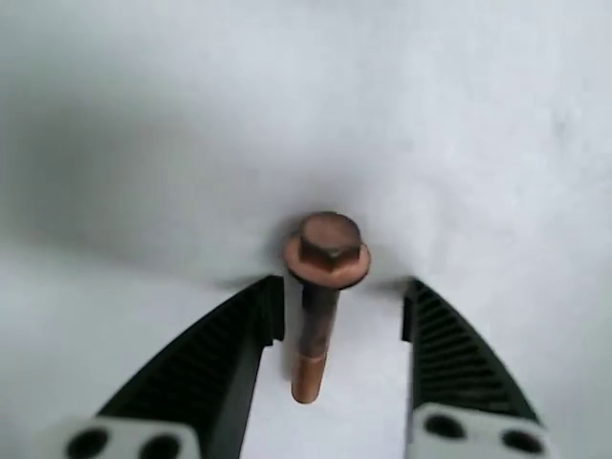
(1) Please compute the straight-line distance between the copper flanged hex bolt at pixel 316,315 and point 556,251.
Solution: 73 mm
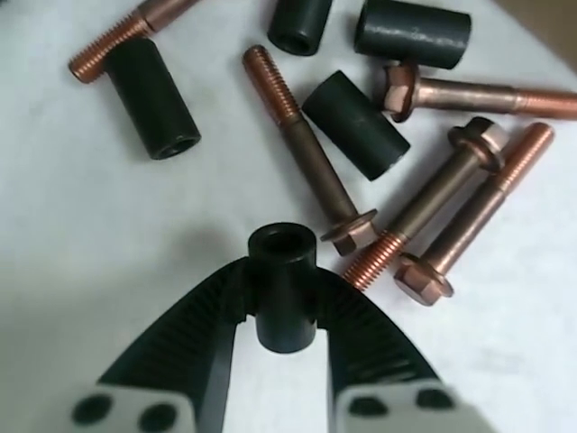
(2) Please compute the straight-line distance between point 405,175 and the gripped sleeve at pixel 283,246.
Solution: 54 mm
